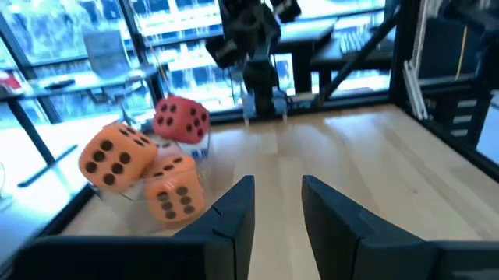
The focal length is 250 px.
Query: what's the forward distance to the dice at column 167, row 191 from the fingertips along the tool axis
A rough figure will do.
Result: 9 in from the fingertips.
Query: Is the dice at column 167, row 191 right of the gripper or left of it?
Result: Hmm, left.
